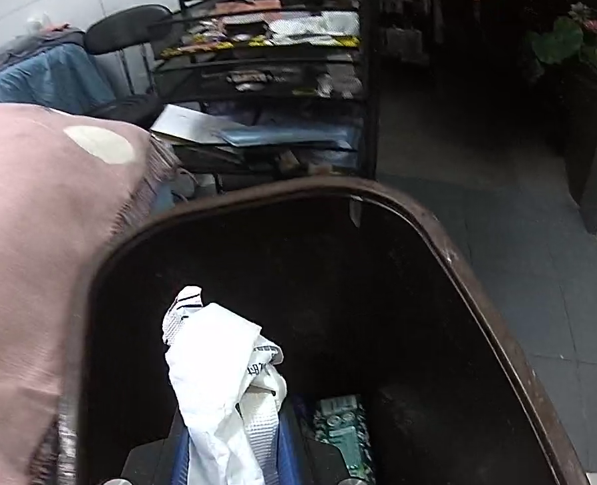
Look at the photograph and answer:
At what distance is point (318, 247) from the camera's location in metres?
0.289

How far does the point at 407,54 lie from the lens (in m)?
2.800

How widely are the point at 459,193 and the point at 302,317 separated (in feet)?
4.375

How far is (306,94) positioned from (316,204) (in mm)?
377

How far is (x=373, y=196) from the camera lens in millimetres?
260

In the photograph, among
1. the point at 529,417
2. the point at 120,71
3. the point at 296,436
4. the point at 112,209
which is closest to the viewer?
the point at 296,436

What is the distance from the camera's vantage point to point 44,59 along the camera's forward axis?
36.15 inches

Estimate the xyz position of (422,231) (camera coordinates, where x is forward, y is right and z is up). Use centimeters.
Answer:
(23.5, 7.3, 0.8)

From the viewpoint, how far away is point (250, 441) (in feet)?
0.319

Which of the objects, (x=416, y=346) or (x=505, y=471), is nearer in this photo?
(x=505, y=471)

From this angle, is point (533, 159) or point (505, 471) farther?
point (533, 159)

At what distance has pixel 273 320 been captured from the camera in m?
0.325

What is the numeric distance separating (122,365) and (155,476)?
0.155 m

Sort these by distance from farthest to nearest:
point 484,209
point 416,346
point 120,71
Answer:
point 484,209 > point 120,71 > point 416,346

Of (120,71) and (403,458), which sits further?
(120,71)

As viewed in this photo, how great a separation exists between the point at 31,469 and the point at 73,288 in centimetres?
11.8

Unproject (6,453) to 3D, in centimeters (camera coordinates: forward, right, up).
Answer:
(10.1, -10.0, -7.0)

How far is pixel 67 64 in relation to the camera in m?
1.002

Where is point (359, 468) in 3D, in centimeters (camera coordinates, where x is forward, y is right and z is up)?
(29.3, 5.5, -17.9)

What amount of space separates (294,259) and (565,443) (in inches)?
8.35

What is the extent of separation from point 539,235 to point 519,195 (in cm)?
26.9

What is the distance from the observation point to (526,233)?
1286mm

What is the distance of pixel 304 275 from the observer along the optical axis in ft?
0.991
